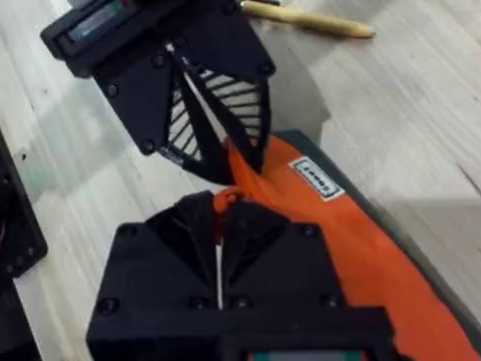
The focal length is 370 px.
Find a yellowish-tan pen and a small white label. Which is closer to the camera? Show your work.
Yellowish-tan pen: at (310, 20), depth ≈ 29.6 cm
Small white label: at (304, 165), depth ≈ 24.9 cm
Compare the depths: 24.9 < 29.6
Answer: small white label
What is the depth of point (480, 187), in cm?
24.6
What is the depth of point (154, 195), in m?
0.360
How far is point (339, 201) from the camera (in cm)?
23.4
